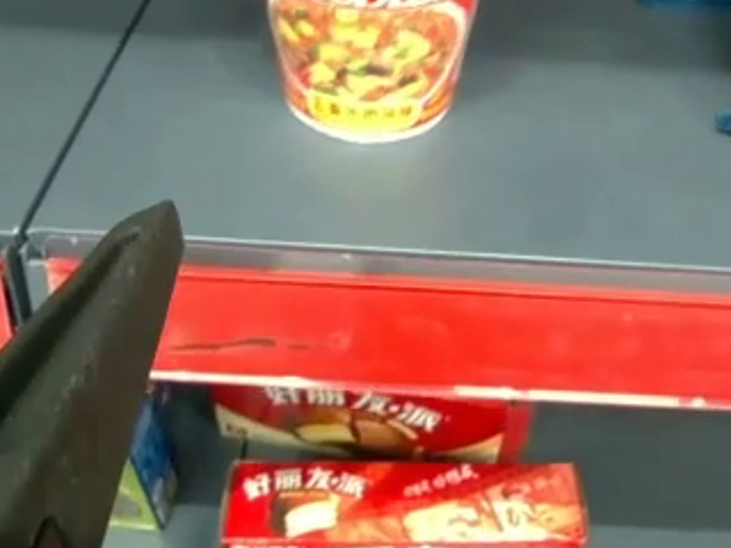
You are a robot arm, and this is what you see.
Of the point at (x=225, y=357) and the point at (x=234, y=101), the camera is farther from the point at (x=234, y=101).
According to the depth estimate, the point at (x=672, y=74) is 32 cm from the camera.
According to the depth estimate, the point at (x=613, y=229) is 25 cm from the camera.
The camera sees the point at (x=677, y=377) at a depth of 24 cm.
